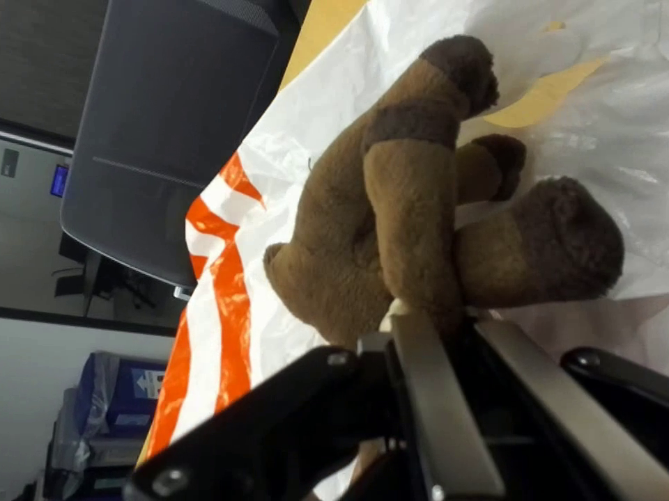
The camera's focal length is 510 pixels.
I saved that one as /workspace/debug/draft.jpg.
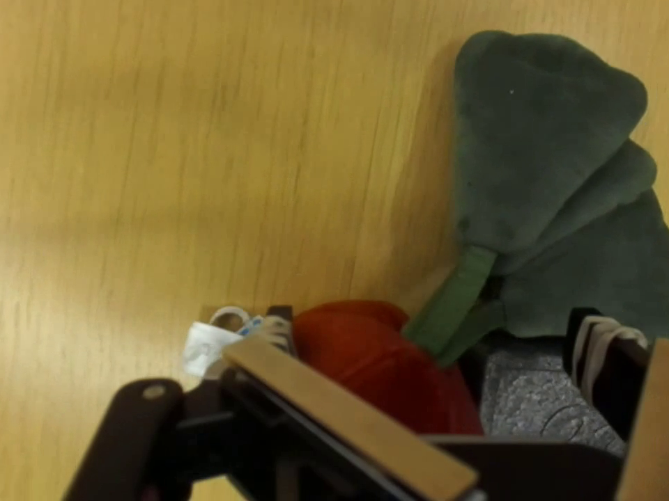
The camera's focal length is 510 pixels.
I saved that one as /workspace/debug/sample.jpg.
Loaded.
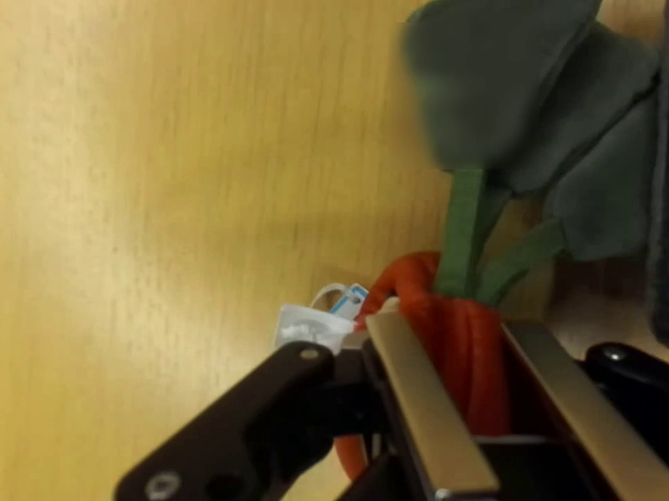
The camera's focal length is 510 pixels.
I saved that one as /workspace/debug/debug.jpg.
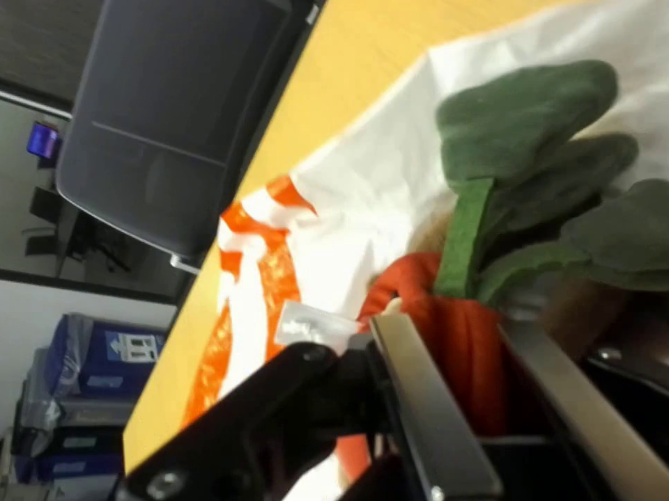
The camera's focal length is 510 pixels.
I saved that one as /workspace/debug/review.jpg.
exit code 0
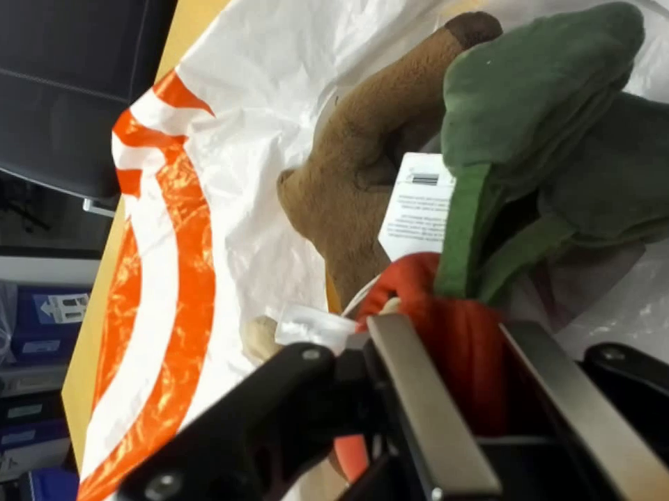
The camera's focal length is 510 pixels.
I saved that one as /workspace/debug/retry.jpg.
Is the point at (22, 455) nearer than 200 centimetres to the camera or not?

no

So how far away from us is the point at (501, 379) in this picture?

11.7 centimetres

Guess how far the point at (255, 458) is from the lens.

8.9 centimetres

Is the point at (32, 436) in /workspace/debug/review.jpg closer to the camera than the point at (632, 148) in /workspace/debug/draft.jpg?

no

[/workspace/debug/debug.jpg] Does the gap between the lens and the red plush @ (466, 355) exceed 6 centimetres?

yes

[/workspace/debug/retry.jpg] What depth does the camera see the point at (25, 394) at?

382.0 centimetres

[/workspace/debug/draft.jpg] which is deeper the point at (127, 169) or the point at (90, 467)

the point at (90, 467)

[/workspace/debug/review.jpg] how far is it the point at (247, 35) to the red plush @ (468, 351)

88.2 centimetres

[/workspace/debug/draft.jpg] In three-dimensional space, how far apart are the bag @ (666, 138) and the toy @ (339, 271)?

13.0 centimetres

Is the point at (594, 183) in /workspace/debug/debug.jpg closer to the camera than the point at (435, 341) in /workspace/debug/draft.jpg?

no

